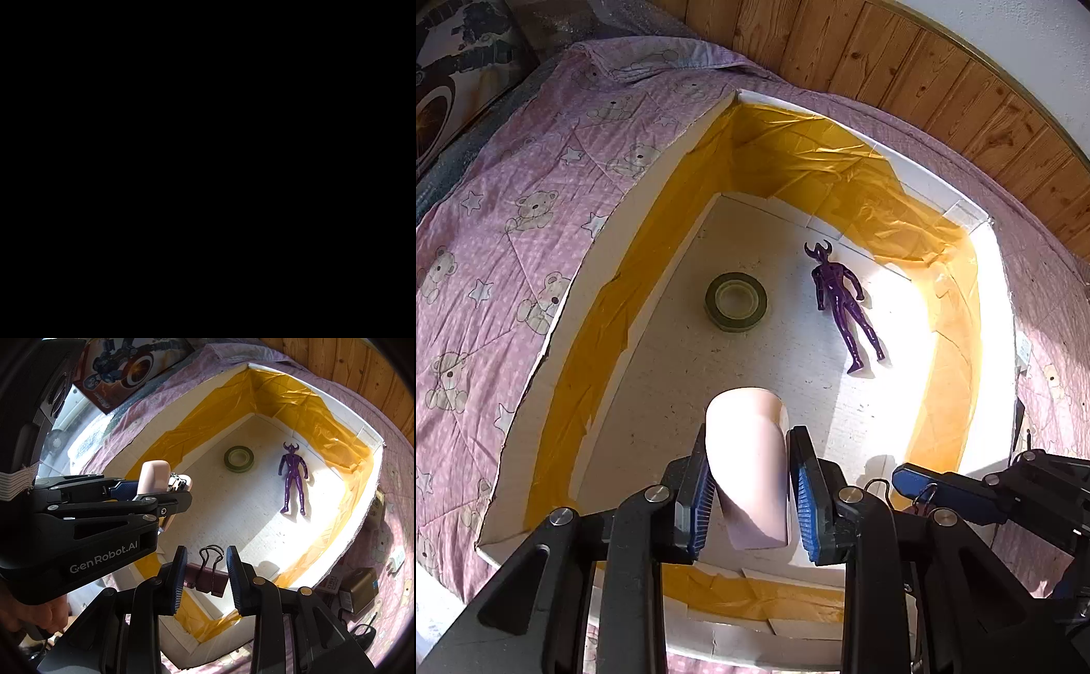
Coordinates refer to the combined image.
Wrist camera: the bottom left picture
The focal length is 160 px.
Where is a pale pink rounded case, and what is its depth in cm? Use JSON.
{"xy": [154, 476], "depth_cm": 11.6}
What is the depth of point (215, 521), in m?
0.23
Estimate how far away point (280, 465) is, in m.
0.21
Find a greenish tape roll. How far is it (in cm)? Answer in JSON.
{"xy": [238, 458], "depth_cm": 24.5}
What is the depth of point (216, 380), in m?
0.17
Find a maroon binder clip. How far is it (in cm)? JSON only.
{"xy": [207, 577], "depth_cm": 10.9}
